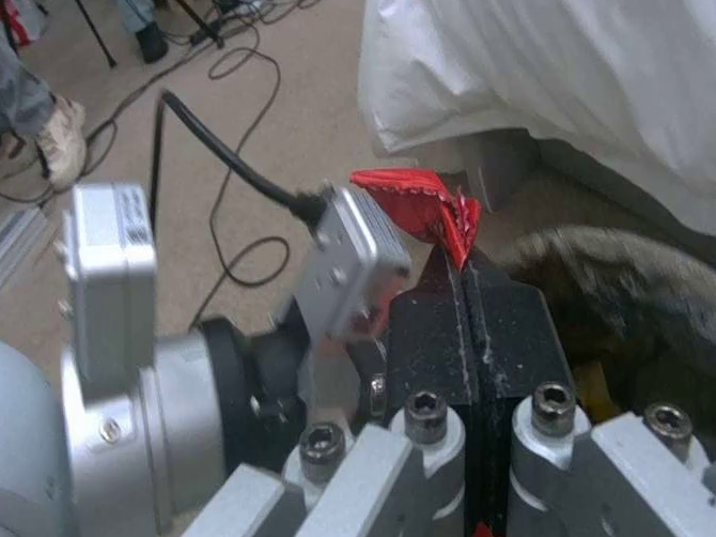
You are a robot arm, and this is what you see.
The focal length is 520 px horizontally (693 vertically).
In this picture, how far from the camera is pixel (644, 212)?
Approximately 79.3 centimeters.
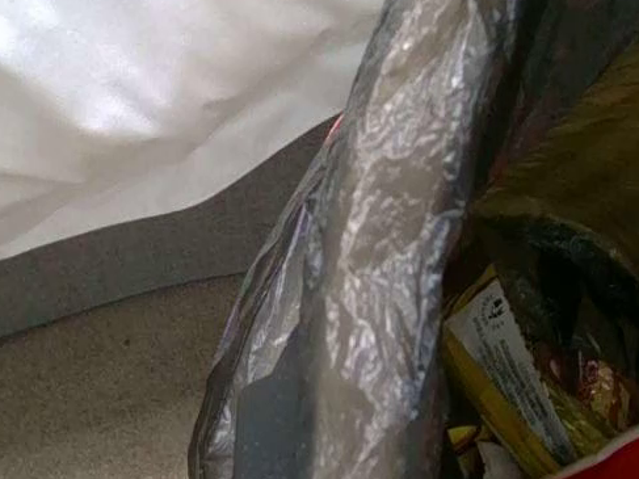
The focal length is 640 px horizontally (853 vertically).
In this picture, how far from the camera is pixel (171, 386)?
Approximately 62.6 centimeters.
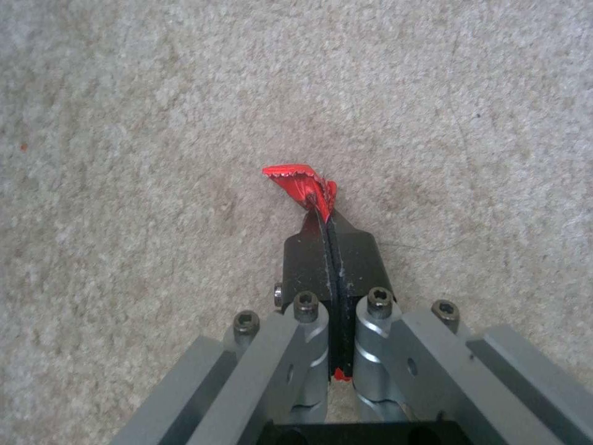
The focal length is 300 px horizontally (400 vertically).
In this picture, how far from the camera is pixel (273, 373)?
Approximately 7.0 centimeters.
